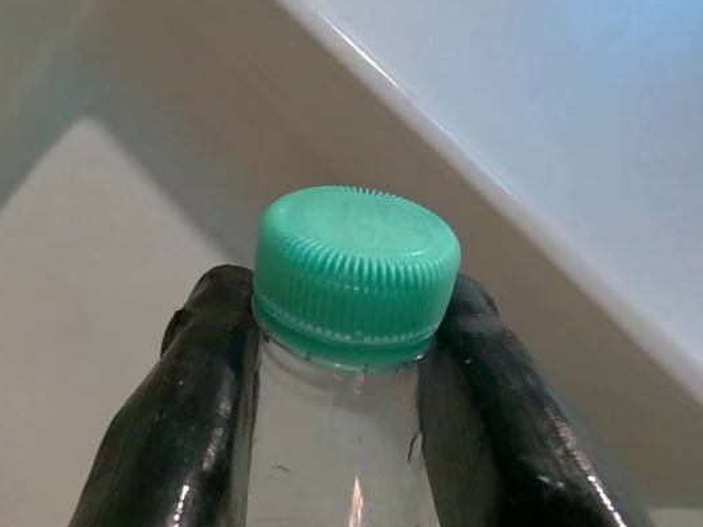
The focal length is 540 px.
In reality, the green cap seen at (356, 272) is 2.9 cm wide.
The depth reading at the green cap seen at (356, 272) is 7.0 cm.
